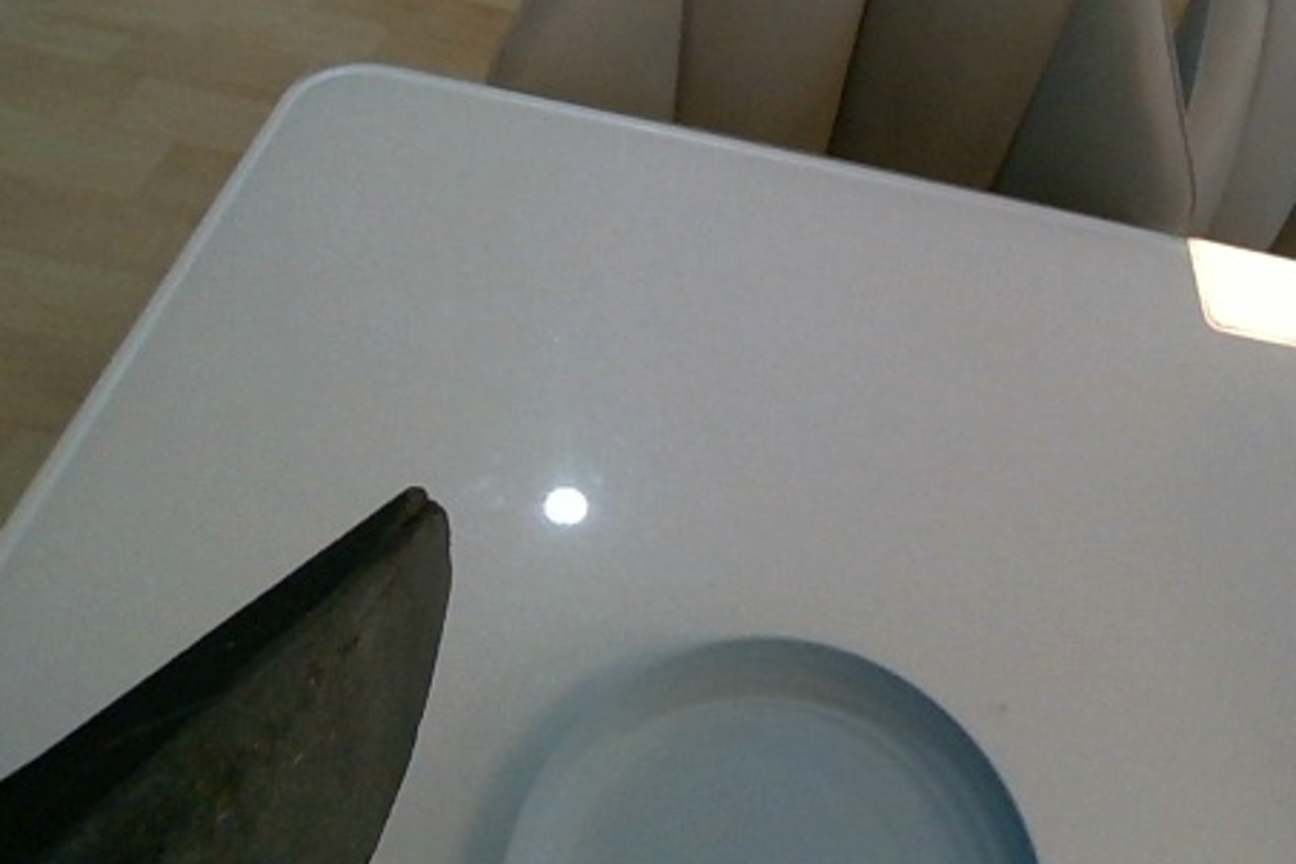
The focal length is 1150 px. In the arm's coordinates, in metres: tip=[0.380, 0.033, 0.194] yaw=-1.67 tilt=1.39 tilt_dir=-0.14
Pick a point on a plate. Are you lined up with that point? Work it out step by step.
Plate: at (768, 816)
Going straight down, the gripper lands: below the picture
Offset right in the picture ≈ 0.058 m
Offset up in the picture ≈ 0.137 m
Picture right, in the arm's axes = (cos(yaw), sin(yaw)) = (cos(-1.67), sin(-1.67)) = (-0.099, -0.995)
Picture up, in the arm's axes = (-sin(yaw), cos(yaw)) = (0.995, -0.099)
Move = offset right × picture right + offset up × picture up = 0.058 × (-0.099, -0.995) + 0.137 × (0.995, -0.099) = (0.131, -0.071) m
New position = tip + move = (0.380, 0.033) + (0.131, -0.071) = (0.511, -0.038) m
Length of the move = √(0.131² + (-0.071)²) = 0.149 m
Lined up (within 0.02 m)? 0.149 ≥ 0.02, so no
